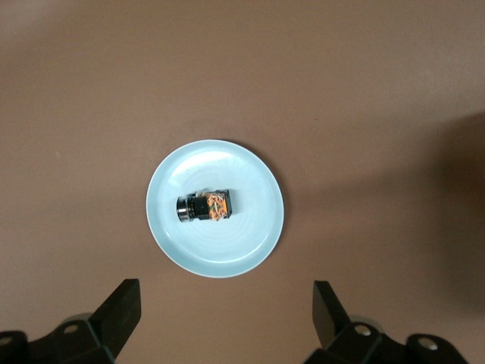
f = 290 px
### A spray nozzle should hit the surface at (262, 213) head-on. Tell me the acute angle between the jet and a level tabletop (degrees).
82

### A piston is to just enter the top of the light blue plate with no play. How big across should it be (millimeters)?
176

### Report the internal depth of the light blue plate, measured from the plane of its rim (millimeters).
14

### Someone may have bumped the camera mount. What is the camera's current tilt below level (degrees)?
77

